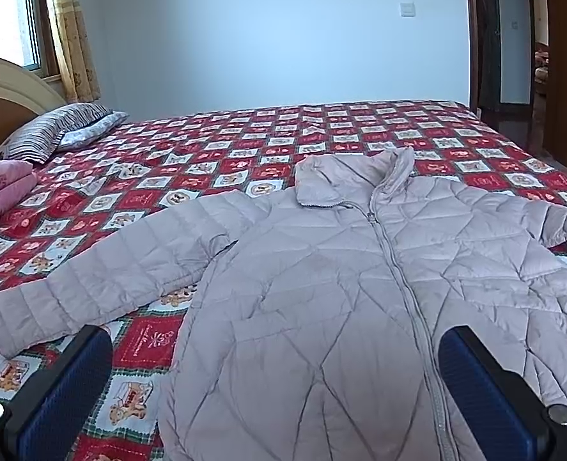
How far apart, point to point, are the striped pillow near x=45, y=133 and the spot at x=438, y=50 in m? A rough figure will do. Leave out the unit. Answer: 2.3
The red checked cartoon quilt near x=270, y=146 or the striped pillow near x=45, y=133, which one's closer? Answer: red checked cartoon quilt
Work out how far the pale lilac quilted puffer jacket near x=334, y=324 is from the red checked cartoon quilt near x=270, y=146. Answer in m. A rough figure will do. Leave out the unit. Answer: 0.8
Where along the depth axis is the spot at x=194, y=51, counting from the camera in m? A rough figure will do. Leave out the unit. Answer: 2.3
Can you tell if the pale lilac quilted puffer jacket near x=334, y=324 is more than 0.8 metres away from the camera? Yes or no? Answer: No
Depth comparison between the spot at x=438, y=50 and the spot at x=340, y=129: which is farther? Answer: spot at x=438, y=50
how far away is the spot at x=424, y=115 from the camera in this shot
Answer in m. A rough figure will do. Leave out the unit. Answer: 1.3
